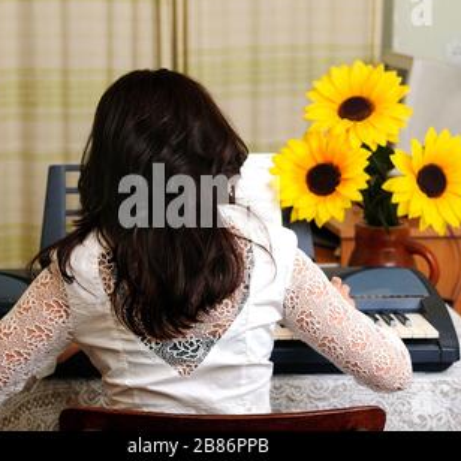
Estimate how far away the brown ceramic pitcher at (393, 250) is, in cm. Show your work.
Opposite edges: (352, 251), (439, 271)
Real span ~ 15.7 cm
Apparent span = sqrt((439 - 352)**2 + (271 - 251)**2) = 89 px
Focal length ~ 1160 px
Depth = focal length * real span / apparent span = 1160 * 15.7 / 89 = 204.6 cm
